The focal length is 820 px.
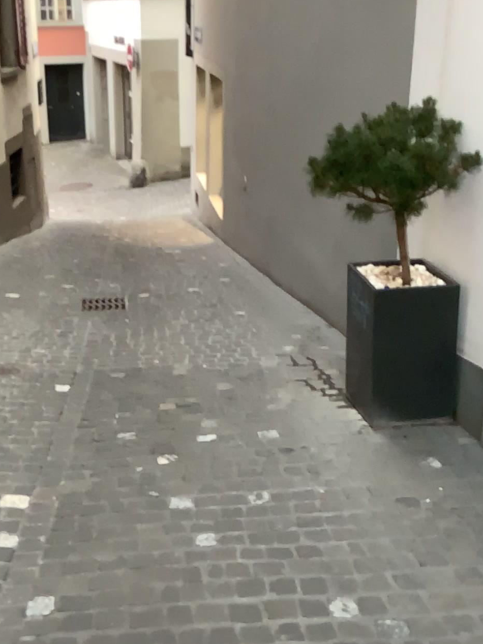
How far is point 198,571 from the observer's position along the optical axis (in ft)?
9.09

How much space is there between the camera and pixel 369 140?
3833 mm

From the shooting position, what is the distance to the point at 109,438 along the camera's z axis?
3930 mm

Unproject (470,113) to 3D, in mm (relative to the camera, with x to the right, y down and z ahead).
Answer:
(1035, -946, 3760)

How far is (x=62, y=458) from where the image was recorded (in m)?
3.69

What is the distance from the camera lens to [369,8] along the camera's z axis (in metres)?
4.89

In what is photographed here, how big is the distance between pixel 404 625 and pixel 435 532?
589mm

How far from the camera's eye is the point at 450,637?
7.93 ft

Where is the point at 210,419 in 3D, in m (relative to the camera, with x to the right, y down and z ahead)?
(-0.16, 0.50, 4.18)

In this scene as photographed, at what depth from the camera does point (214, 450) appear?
3787 mm

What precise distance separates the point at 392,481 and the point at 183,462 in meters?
0.91

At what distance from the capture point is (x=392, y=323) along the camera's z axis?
3.89 metres

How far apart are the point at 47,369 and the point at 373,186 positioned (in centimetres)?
230

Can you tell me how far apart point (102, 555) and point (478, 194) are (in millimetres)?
2205

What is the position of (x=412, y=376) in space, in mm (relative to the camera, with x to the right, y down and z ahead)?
(817, 263, 4003)

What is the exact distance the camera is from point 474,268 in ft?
12.3
